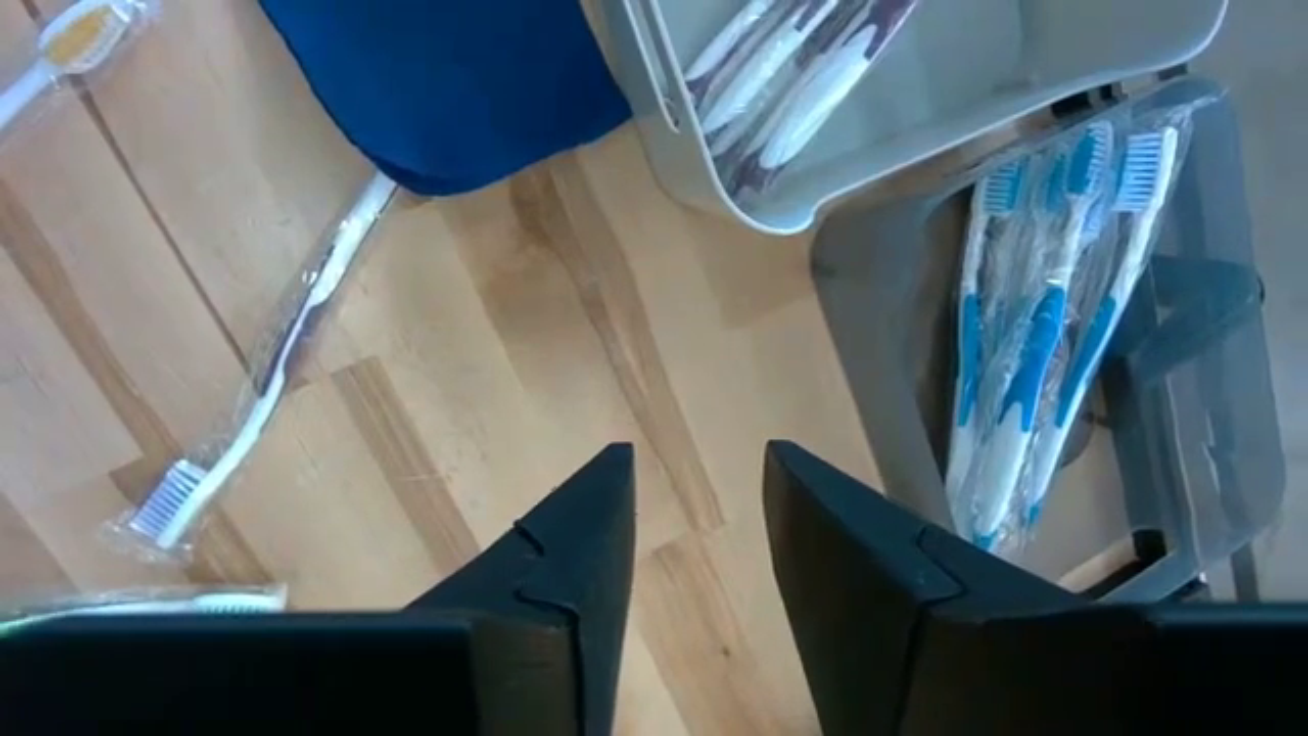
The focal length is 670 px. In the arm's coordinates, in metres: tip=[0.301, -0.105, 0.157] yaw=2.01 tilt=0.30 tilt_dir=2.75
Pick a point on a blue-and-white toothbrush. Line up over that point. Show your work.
Blue-and-white toothbrush: at (1151, 146)
Where the gripper would land: (585, 343)
Error right in the picture ≈ 0.198 m
Error up in the picture ≈ 0.075 m
Picture right, in the arm's axes = (cos(yaw), sin(yaw)) = (cos(2.01), sin(2.01)) = (-0.425, 0.905)
Picture up, in the arm's axes = (-sin(yaw), cos(yaw)) = (-0.905, -0.425)
Move = error right × picture right + error up × picture up = 0.198 × (-0.425, 0.905) + 0.075 × (-0.905, -0.425) = (-0.152, 0.147) m
Goal = tip + move = (0.301, -0.105) + (-0.152, 0.147) = (0.149, 0.042) m
Length of the move = √((-0.152)² + 0.147²) = 0.211 m
Already lined up (within 0.02 m)? 0.211 ≥ 0.02, so no
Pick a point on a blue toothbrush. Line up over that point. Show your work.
Blue toothbrush: at (996, 197)
Where the gripper would land: (585, 343)
Error right in the picture ≈ 0.179 m
Error up in the picture ≈ 0.061 m
Picture right, in the arm's axes = (cos(yaw), sin(yaw)) = (cos(2.01), sin(2.01)) = (-0.425, 0.905)
Picture up, in the arm's axes = (-sin(yaw), cos(yaw)) = (-0.905, -0.425)
Move = error right × picture right + error up × picture up = 0.179 × (-0.425, 0.905) + 0.061 × (-0.905, -0.425) = (-0.131, 0.136) m
Goal = tip + move = (0.301, -0.105) + (-0.131, 0.136) = (0.170, 0.031) m
Length of the move = √((-0.131)² + 0.136²) = 0.189 m
Already lined up (within 0.02 m)? 0.189 ≥ 0.02, so no
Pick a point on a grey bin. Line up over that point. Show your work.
Grey bin: at (1170, 489)
Where the gripper would land: (585, 343)
Error right in the picture ≈ 0.285 m
Error up in the picture ≈ -0.078 m
Picture right, in the arm's axes = (cos(yaw), sin(yaw)) = (cos(2.01), sin(2.01)) = (-0.425, 0.905)
Picture up, in the arm's axes = (-sin(yaw), cos(yaw)) = (-0.905, -0.425)
Move = error right × picture right + error up × picture up = 0.285 × (-0.425, 0.905) + (-0.078) × (-0.905, -0.425) = (-0.051, 0.291) m
Goal = tip + move = (0.301, -0.105) + (-0.051, 0.291) = (0.250, 0.186) m
Length of the move = √((-0.051)² + 0.291²) = 0.295 m
Already lined up (within 0.02 m)? 0.295 ≥ 0.02, so no
